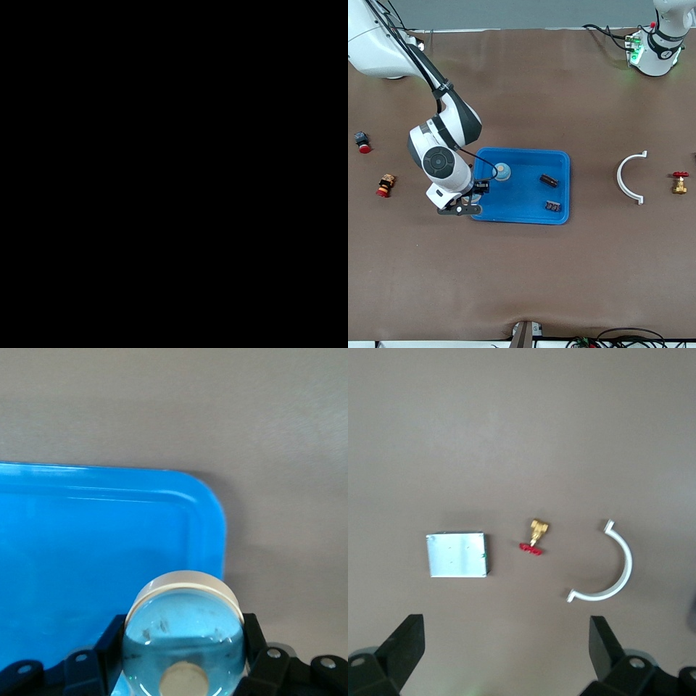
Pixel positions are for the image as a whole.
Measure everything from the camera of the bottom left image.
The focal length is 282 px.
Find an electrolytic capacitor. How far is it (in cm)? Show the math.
Pixel: (186, 612)
Edges: (124, 633), (243, 633)
Span in pixels = 243 - 124 = 119 px
Actual span ~ 5.3 cm
Depth = focal length * actual span / span in pixels = 282 * 5.3 / 119 = 12.6 cm
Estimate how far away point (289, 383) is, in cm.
18.4
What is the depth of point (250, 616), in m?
0.148
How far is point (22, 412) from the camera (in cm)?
19.2
